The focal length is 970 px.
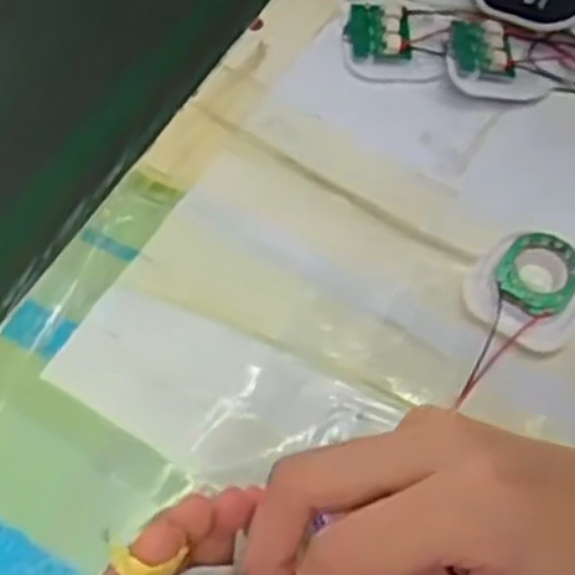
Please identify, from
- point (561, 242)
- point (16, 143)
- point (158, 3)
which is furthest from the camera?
point (16, 143)

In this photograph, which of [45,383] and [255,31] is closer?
[45,383]

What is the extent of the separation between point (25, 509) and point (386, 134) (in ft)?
0.750

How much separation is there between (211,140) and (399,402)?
0.149m

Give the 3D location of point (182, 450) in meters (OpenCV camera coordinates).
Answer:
(-0.040, 0.063, 0.374)

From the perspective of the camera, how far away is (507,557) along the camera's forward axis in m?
0.253

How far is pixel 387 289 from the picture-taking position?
413 millimetres

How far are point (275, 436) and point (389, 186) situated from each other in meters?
0.129

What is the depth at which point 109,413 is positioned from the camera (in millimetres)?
375

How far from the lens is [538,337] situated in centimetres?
40.3

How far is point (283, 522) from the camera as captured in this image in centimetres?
27.3

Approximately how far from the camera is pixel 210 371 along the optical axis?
386mm

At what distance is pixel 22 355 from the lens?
0.385 m

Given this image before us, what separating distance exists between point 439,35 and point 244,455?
22.5 cm

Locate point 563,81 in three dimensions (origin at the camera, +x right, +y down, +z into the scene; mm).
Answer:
(131, -98, 460)

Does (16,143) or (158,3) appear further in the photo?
(16,143)

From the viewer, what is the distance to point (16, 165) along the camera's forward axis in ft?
2.008

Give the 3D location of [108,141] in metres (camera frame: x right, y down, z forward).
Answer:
(-0.111, -0.090, 0.592)

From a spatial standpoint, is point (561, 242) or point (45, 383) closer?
point (45, 383)

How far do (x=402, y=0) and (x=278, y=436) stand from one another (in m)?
0.231

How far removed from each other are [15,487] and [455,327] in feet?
0.611

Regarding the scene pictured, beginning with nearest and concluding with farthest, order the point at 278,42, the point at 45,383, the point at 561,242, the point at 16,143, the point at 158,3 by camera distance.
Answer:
the point at 45,383, the point at 561,242, the point at 278,42, the point at 158,3, the point at 16,143

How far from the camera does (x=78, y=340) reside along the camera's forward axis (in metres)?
0.384
